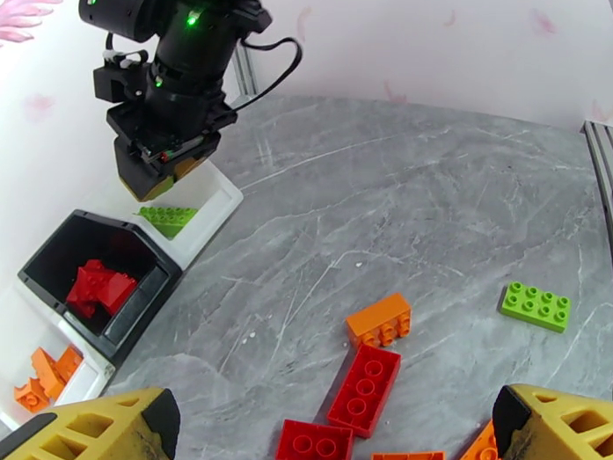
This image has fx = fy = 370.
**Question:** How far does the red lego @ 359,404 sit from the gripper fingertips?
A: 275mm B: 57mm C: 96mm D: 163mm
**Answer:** D

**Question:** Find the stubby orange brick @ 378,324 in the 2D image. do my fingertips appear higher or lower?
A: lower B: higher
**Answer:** A

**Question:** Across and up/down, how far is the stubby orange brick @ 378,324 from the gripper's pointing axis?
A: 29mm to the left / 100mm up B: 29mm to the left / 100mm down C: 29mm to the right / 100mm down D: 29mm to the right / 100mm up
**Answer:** C

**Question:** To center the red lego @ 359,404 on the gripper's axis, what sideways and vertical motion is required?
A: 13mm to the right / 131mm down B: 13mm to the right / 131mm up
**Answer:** A

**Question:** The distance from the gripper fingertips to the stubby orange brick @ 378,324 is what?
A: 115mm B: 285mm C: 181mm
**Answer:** C

